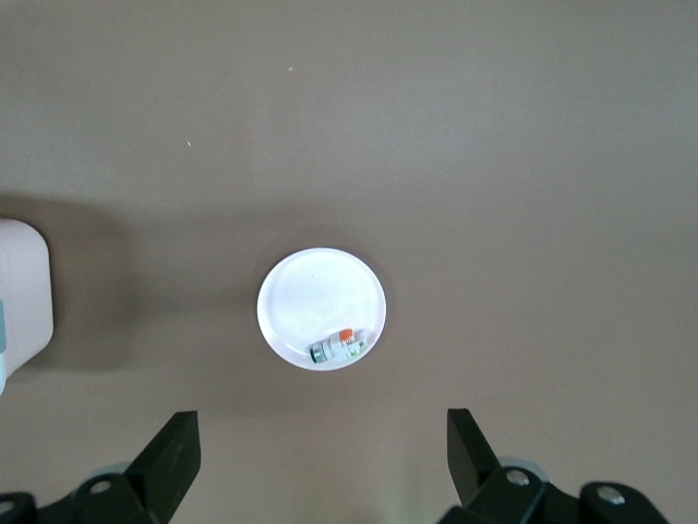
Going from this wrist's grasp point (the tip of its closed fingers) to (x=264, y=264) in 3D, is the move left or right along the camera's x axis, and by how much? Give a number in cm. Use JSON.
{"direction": "left", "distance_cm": 11.4}

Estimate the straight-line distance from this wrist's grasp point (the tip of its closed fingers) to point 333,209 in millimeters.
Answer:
450

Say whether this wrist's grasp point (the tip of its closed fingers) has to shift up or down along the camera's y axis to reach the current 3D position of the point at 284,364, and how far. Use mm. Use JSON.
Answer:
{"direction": "down", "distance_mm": 93}

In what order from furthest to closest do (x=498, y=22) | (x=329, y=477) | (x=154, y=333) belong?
(x=329, y=477) > (x=154, y=333) > (x=498, y=22)

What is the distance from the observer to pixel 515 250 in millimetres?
615

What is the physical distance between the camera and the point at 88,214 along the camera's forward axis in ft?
1.911

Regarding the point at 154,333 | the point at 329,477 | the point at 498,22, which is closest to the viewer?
the point at 498,22

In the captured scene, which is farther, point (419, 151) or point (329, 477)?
point (329, 477)

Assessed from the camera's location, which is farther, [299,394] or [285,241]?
[299,394]

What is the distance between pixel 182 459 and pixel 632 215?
676 mm

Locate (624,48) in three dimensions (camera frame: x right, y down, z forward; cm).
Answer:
(36.5, -28.7, 55.8)

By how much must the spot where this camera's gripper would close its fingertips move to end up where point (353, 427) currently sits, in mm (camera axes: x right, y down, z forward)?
(15, 200, 506)

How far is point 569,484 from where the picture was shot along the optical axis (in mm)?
709

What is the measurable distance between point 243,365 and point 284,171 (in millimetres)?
295

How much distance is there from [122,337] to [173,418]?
55.3cm

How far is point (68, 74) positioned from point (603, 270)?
2.596 ft

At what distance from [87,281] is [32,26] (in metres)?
0.333

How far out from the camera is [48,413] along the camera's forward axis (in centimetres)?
64.6

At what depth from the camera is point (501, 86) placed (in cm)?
56.4

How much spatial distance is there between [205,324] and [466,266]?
0.393 metres

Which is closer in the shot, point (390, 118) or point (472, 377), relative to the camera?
point (390, 118)

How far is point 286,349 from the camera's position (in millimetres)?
623

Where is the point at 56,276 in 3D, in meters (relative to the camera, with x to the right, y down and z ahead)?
(-0.423, 0.019, 0.600)

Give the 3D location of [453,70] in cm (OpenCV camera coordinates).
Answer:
(13.5, -25.6, 55.7)

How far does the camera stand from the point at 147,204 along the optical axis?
1.911ft

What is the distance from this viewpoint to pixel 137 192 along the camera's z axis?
22.77 inches

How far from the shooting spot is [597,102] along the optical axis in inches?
22.53
